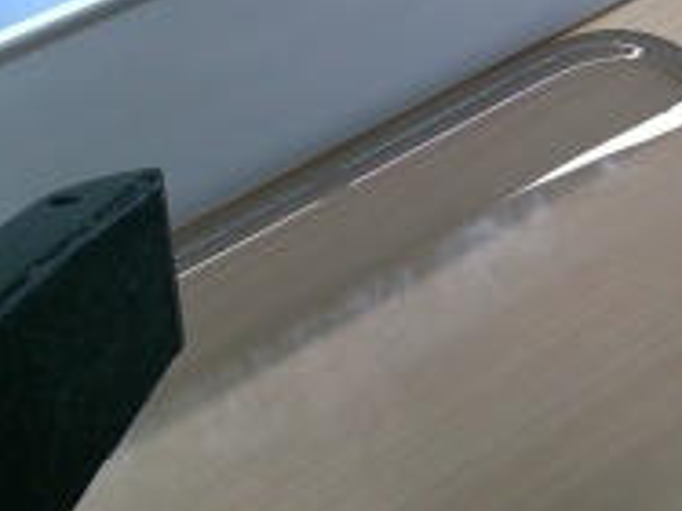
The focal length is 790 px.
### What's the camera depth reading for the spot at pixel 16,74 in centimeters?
Looks like 14.1 cm.

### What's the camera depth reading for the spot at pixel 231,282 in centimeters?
Looks like 19.8 cm.

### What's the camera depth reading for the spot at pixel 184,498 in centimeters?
Looks like 17.7 cm.

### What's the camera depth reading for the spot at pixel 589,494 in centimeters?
Looks like 16.0 cm.

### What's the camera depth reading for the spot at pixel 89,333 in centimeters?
Looks like 8.1 cm.

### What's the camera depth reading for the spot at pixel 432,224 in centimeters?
Looks like 19.6 cm.

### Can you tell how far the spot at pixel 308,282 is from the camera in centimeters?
19.5 cm.

